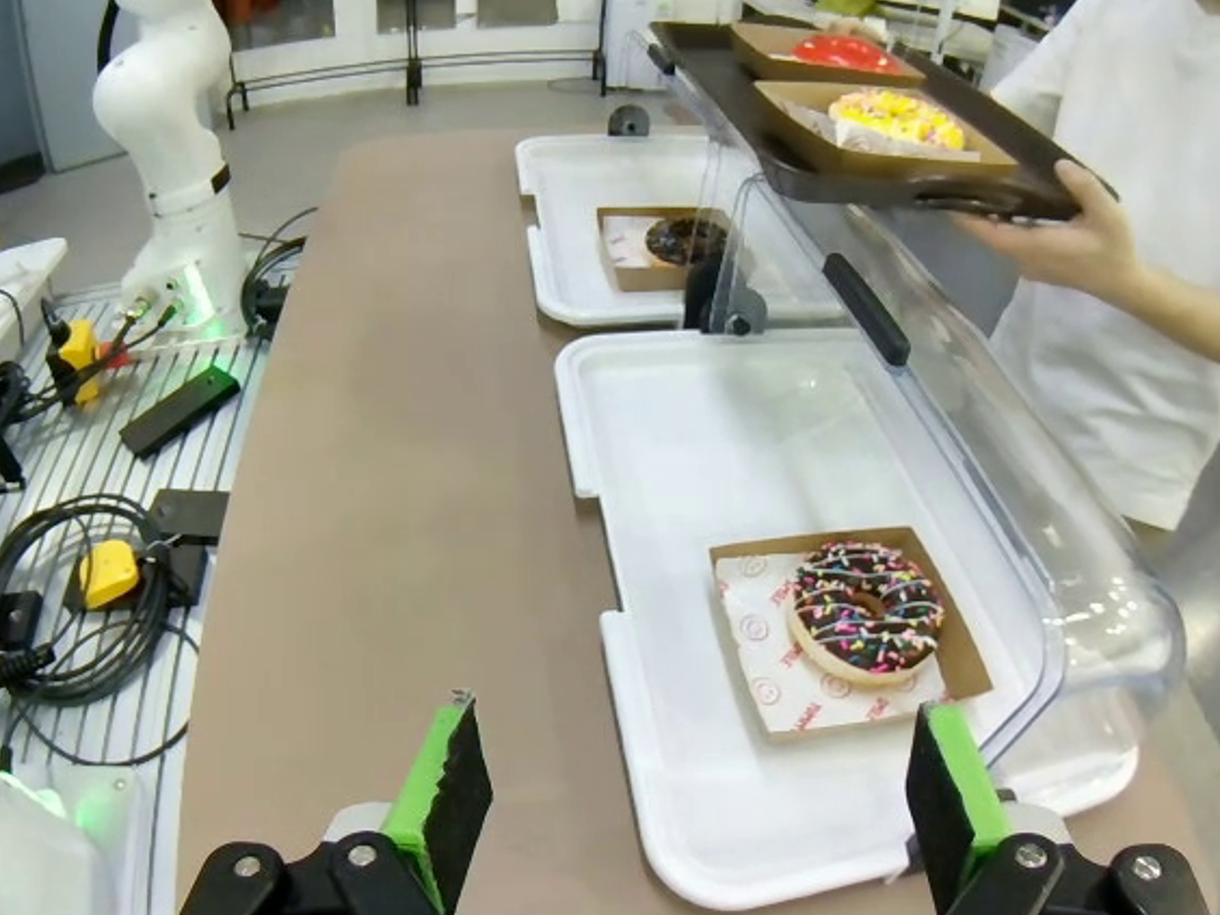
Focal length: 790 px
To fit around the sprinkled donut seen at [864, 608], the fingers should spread 3.6 inches.
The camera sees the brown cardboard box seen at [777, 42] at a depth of 23.8 inches.
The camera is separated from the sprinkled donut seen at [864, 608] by 17.3 inches.
